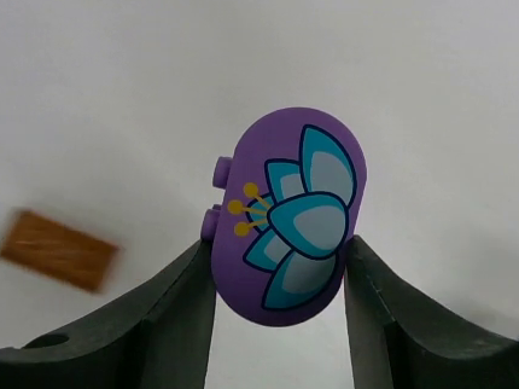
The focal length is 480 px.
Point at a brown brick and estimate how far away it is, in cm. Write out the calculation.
Position in the image: (39, 243)
Edge pixels: (9, 232), (106, 271)
Apparent size = √((106 - 9)² + (271 - 232)²) = 105 px
Physical size ≈ 6.1 cm
Depth = focal length · physical size / apparent size = 480 · 6.1 / 105 = 27.9 cm
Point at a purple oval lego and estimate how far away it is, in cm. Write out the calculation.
Position in the image: (297, 175)
Edge pixels: (261, 324), (313, 109)
Apparent size = √((313 - 261)² + (324 - 109)²) = 221 px
Physical size ≈ 6.2 cm
Depth = focal length · physical size / apparent size = 480 · 6.2 / 221 = 13.5 cm
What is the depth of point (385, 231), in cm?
34.3
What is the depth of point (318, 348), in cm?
31.7
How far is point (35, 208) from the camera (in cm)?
28.5
